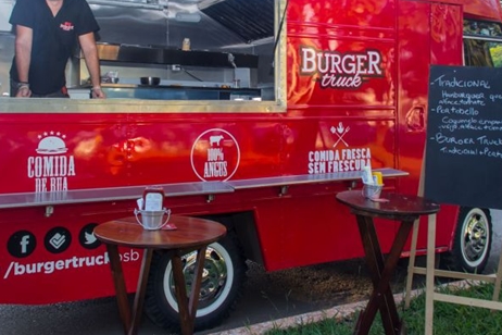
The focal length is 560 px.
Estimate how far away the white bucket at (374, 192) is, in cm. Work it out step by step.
Edges: (362, 191), (382, 191)
Actual size: about 13.2 cm
Size in pixels = 382 - 362 = 20 px
Depth = focal length * actual size / size in pixels = 560 * 13.2 / 20 = 369.6 cm
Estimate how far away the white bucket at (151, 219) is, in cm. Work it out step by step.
Edges: (134, 216), (170, 214)
Actual size: about 19.5 cm
Size in pixels = sqrt((170 - 134)^2 + (216 - 214)^2) = 36 px
Depth = focal length * actual size / size in pixels = 560 * 19.5 / 36 = 303.3 cm
